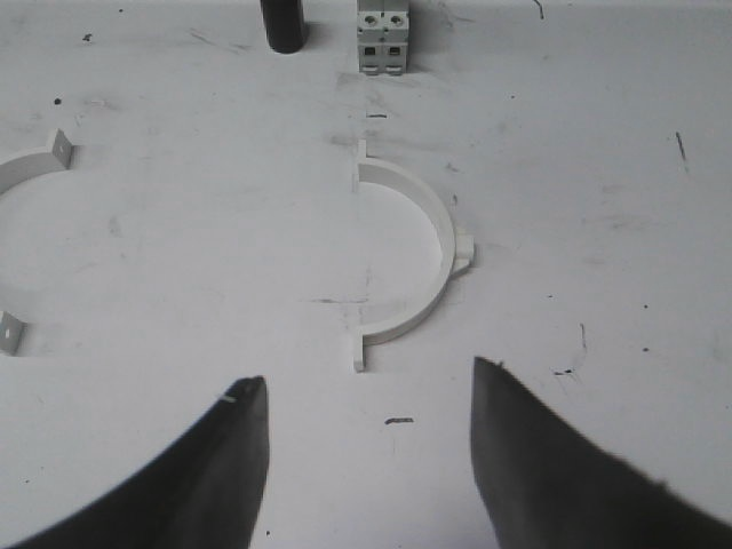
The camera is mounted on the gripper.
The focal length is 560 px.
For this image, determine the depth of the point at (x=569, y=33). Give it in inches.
about 17.6 inches
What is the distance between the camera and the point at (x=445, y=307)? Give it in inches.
about 13.6 inches
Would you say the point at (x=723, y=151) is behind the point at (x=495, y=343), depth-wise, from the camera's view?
yes
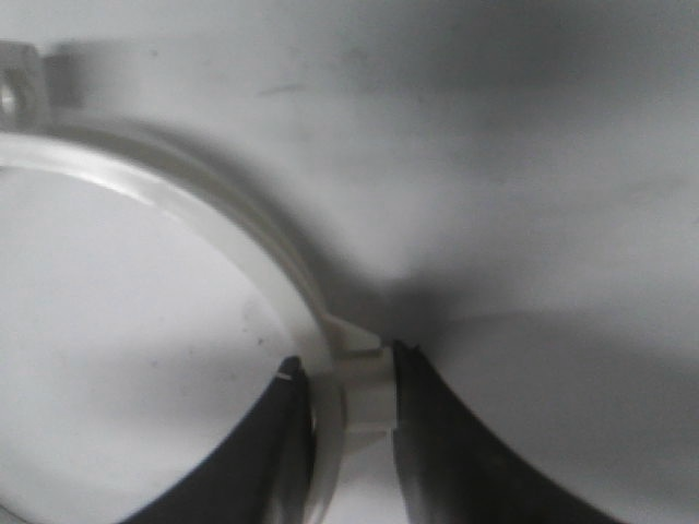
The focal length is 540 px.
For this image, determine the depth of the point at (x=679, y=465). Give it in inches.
about 5.3 inches
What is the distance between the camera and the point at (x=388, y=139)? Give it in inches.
about 4.6 inches
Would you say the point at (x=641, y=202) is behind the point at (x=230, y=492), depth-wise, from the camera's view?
yes
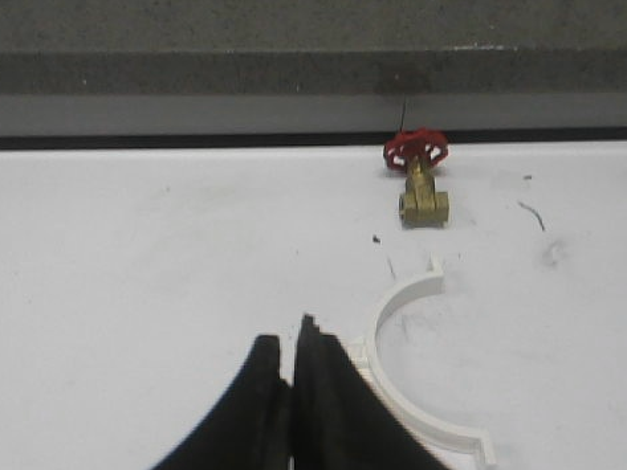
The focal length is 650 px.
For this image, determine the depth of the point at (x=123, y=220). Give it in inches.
about 19.8 inches
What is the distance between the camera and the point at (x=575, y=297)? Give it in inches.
about 17.9 inches
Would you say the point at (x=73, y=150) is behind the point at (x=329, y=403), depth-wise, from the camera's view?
yes
